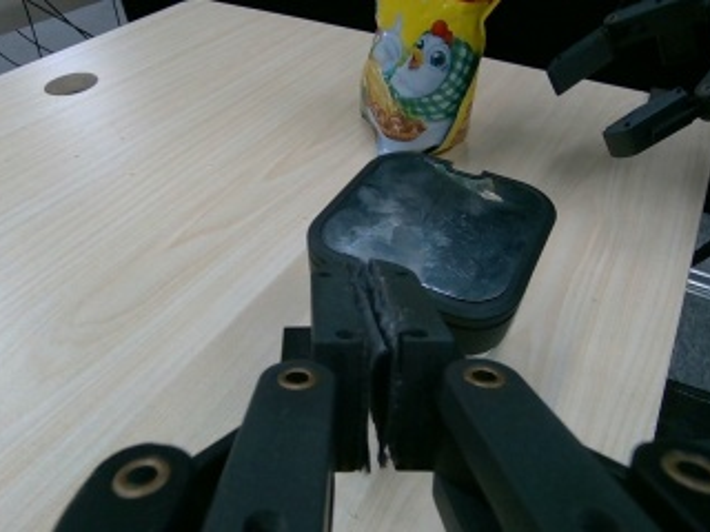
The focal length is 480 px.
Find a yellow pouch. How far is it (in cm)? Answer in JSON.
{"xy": [427, 49], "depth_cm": 28.9}
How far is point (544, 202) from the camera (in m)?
0.171
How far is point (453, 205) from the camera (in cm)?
17.1
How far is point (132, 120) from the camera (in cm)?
39.6
